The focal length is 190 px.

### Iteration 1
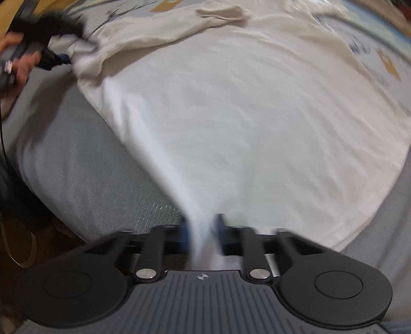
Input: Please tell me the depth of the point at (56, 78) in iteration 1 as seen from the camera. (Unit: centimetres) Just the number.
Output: 32.0
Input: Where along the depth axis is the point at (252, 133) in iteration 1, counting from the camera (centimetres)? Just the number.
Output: 22.0

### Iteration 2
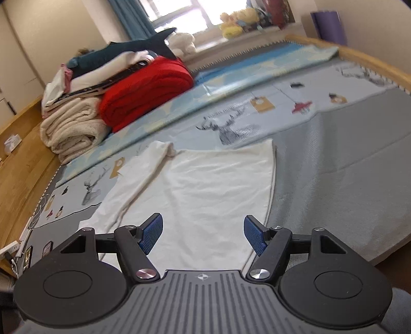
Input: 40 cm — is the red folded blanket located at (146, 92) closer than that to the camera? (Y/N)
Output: N
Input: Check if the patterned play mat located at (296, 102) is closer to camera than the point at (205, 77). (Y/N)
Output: Y
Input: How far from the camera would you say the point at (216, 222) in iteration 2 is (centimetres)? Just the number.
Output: 37.0
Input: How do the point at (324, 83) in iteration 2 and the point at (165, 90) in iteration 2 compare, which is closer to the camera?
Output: point at (324, 83) in iteration 2
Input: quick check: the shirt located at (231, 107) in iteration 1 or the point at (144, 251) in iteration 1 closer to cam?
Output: point at (144, 251) in iteration 1
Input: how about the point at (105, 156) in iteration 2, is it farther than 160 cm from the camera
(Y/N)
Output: N
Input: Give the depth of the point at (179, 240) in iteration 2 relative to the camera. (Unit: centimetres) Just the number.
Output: 37.6
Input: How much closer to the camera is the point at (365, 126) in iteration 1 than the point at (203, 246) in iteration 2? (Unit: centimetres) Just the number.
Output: 11.8
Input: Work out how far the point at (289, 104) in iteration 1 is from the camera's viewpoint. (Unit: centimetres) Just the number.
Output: 23.3
